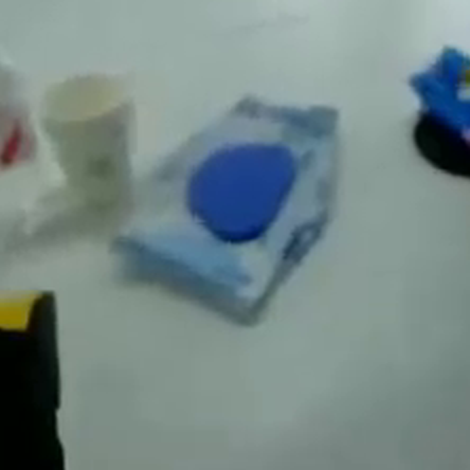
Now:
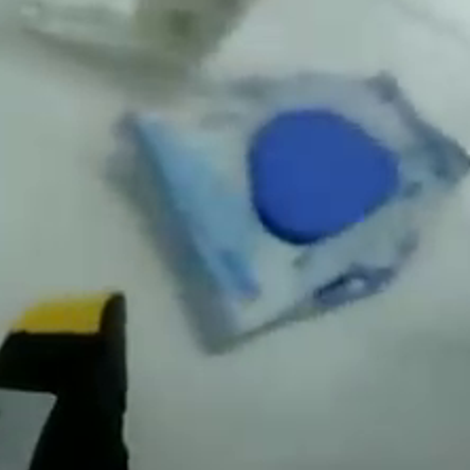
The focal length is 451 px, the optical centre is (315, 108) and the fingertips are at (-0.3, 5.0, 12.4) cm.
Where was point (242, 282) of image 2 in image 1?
[237, 277]
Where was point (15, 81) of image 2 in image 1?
[35, 270]
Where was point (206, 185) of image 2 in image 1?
[181, 242]
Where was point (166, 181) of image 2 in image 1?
[159, 253]
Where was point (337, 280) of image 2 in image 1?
[293, 239]
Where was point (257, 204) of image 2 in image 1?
[216, 231]
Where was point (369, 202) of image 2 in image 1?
[284, 182]
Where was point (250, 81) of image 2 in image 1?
[164, 167]
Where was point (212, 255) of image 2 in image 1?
[211, 273]
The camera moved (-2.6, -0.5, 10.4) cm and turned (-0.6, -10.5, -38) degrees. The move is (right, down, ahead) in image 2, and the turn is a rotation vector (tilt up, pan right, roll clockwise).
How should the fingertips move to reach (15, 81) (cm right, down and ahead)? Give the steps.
Match in image 1: (35, 270)
Lens distortion: too large to triangulate
Depth by eye: about 18.1 cm
Right of the camera: about -14.4 cm
Down from the camera: about -1.3 cm
Offset = (right, down, depth) - fingertips = (-14.4, -1.3, 18.1) - (-0.3, 5.0, 12.4) = (-14.1, -6.3, 5.7) cm
Between the fingers? no
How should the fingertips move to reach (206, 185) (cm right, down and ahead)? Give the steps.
Match in image 1: (181, 242)
Lens distortion: significant, but it mostly cancels in the depth
Without the rotation = (181, 242) rotated by (0.6, 10.5, 38) degrees = (213, 151)
Parallax in y = 151 - 185 = -34 px
Pixels from centre = 151 - 108 = 43 px
Depth = (focal length * move down - pixels from centre * move ahead) / parallax = (451 * (-0.5) - 43 * 10.4) / (-34) = (-225.5 - 447.2) / (-34) = -672.7 / (-34) = 19.8 cm
Right of the camera: about -4.9 cm
Down from the camera: about 3.5 cm
Offset = (right, down, depth) - fingertips = (-4.9, 3.5, 19.8) - (-0.3, 5.0, 12.4) = (-4.6, -1.5, 7.4) cm
Between the fingers? no
